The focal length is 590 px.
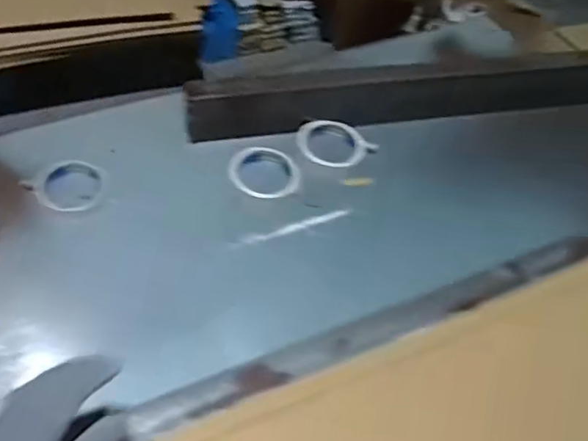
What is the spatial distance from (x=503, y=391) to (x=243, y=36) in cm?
183.3

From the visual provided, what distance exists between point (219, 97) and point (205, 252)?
21.2cm

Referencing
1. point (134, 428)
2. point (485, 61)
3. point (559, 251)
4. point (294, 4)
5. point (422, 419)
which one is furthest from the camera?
point (294, 4)

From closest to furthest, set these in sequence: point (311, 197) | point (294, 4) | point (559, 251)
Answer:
point (559, 251), point (311, 197), point (294, 4)

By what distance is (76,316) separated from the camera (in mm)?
709

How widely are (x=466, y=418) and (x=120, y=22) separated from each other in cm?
169.9

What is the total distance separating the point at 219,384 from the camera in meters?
0.538

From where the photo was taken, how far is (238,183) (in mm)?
789

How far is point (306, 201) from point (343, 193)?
52mm

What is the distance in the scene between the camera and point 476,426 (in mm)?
606

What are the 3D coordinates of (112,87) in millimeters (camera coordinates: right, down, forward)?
(-609, -445, 1947)

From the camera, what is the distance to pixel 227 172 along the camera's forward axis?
79.4 cm

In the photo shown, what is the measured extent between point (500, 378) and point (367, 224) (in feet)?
0.838

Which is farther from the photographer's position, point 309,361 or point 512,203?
point 512,203

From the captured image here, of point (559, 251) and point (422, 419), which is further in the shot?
point (559, 251)

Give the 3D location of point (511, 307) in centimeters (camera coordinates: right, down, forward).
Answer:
(21.3, 8.7, 61.0)

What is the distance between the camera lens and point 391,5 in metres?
1.933

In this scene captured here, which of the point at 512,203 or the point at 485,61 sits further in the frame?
the point at 485,61

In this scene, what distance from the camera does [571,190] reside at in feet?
2.672

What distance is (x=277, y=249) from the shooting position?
2.504 feet

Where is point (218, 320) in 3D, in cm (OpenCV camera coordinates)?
(-9.7, 12.8, 74.0)

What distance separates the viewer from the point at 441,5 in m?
2.189

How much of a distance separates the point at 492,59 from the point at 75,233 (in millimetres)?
681
